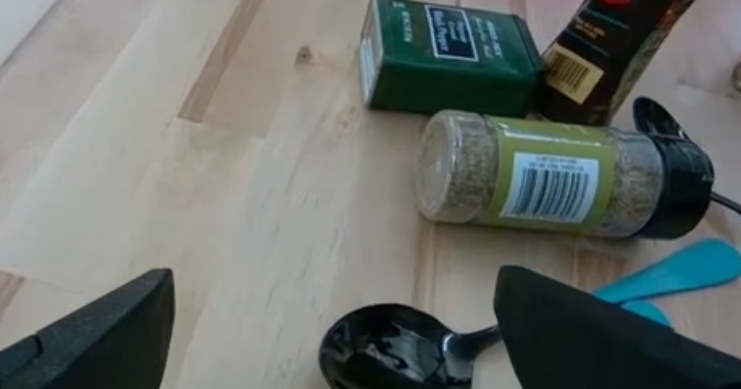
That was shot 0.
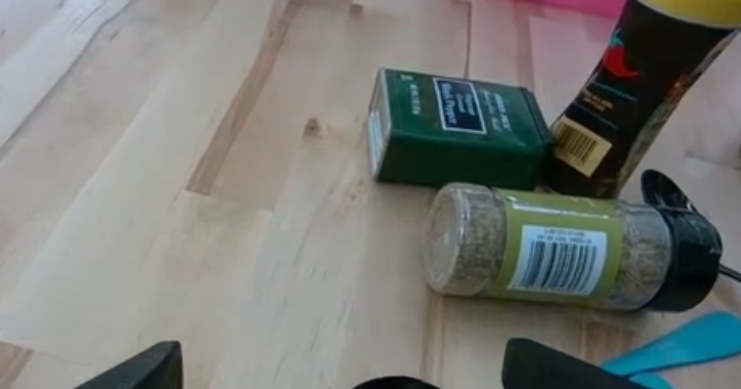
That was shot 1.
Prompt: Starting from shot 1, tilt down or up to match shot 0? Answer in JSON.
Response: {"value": "down"}

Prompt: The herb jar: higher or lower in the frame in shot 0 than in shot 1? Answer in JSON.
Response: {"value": "higher"}

